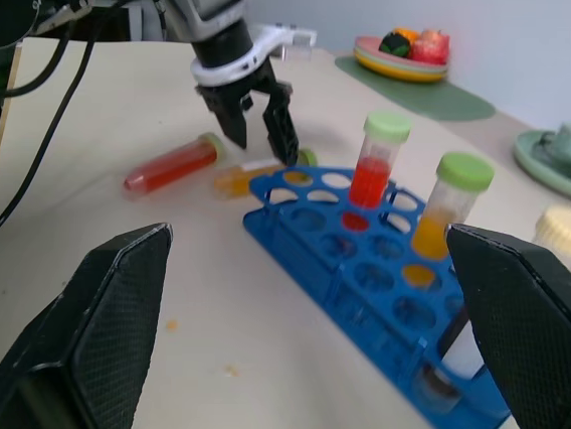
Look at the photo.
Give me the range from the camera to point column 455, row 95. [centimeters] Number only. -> 76.1
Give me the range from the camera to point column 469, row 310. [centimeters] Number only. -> 9.0
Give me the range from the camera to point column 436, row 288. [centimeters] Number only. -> 27.1
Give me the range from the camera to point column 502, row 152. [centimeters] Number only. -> 58.2
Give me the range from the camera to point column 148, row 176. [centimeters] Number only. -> 35.9
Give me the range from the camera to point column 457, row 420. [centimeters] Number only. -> 23.7
